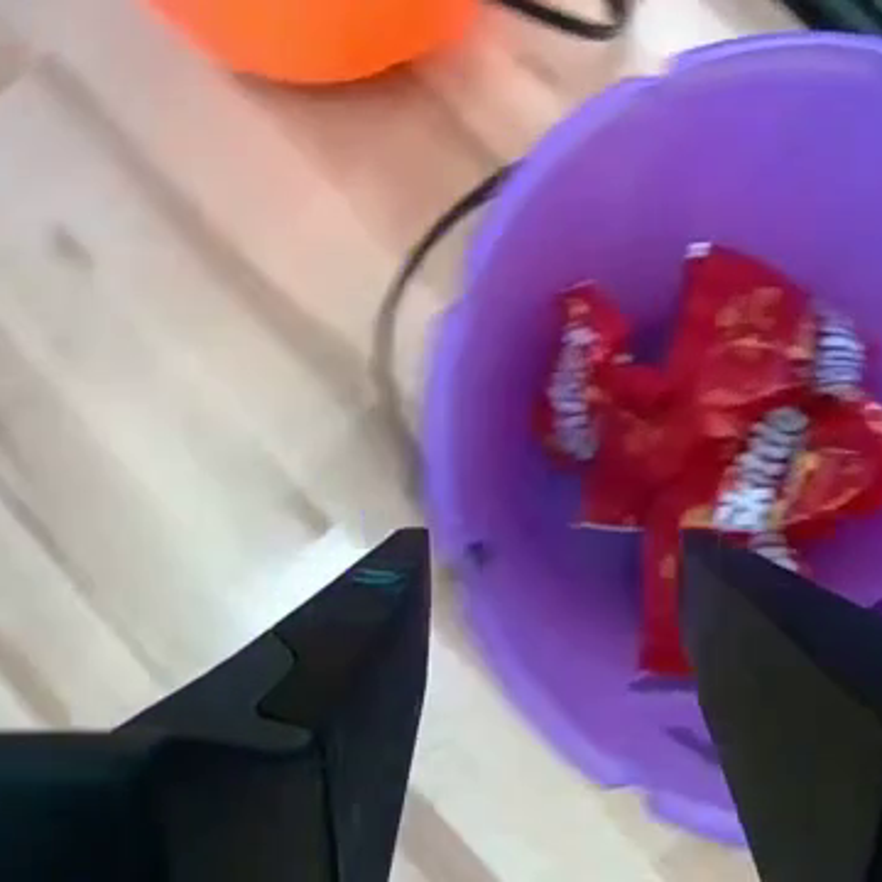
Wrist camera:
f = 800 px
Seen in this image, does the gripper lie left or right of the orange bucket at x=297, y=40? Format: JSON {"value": "right"}
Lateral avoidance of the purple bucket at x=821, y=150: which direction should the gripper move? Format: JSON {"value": "left"}
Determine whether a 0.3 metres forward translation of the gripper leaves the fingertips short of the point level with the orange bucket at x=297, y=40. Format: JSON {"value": false}
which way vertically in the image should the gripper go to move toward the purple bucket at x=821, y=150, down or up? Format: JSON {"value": "up"}
